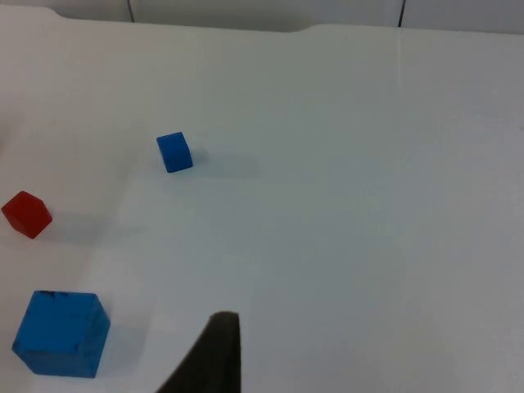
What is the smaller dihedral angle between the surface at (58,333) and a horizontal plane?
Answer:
about 0°
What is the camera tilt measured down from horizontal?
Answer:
about 48°
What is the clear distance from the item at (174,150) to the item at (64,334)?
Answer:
about 179 mm
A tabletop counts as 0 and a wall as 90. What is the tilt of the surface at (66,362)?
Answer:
about 89°
